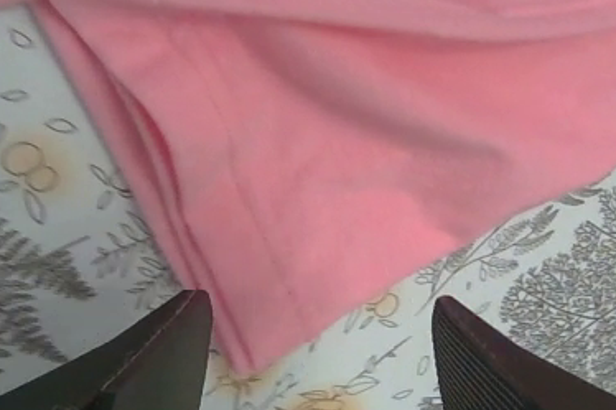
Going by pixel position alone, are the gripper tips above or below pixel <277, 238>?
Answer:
Below
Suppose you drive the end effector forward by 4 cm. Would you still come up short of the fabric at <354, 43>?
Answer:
Yes
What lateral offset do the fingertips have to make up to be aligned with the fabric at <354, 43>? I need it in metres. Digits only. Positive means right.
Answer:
+0.010
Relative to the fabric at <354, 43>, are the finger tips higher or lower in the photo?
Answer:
Lower
